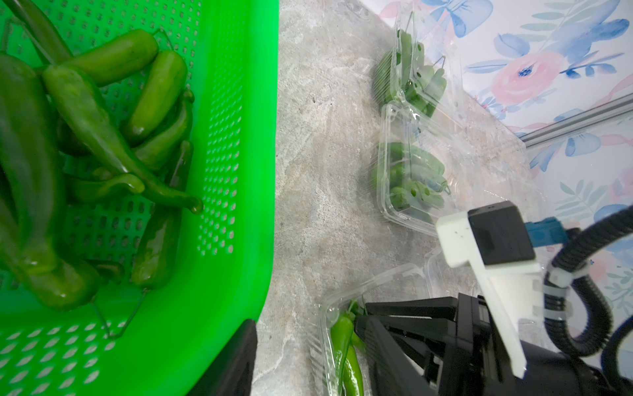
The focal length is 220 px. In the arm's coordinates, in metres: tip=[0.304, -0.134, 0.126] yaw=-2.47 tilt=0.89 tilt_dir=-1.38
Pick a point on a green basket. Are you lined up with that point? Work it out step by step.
Green basket: pixel (60, 356)
Where the gripper would land, going straight down: (247, 300)
Error right in the image ~ -0.096 m
Error up in the image ~ -0.013 m
Image right, in the arm's axes = (cos(yaw), sin(yaw)) = (cos(-2.47), sin(-2.47)) = (-0.783, -0.622)
Image up, in the arm's axes = (-sin(yaw), cos(yaw)) = (0.622, -0.783)
Move = error right * image right + error up * image up = -0.096 * (-0.783, -0.622) + (-0.013) * (0.622, -0.783) = (0.067, 0.070) m
Target = tip + move = (0.304, -0.134) + (0.067, 0.070) = (0.371, -0.064) m
Distance to move = sqrt(0.067**2 + 0.070**2) = 0.097 m
Lined up (within 0.02 m)? 0.097 >= 0.02, so no
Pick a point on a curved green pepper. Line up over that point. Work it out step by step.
Curved green pepper: pixel (75, 94)
Where the gripper would land, going straight down: (247, 300)
Error right in the image ~ -0.114 m
Error up in the image ~ 0.107 m
Image right, in the arm's axes = (cos(yaw), sin(yaw)) = (cos(-2.47), sin(-2.47)) = (-0.783, -0.622)
Image up, in the arm's axes = (-sin(yaw), cos(yaw)) = (0.622, -0.783)
Move = error right * image right + error up * image up = -0.114 * (-0.783, -0.622) + 0.107 * (0.622, -0.783) = (0.156, -0.013) m
Target = tip + move = (0.304, -0.134) + (0.156, -0.013) = (0.460, -0.147) m
Distance to move = sqrt(0.156**2 + (-0.013)**2) = 0.157 m
Already lined up (within 0.02 m)? 0.157 >= 0.02, so no
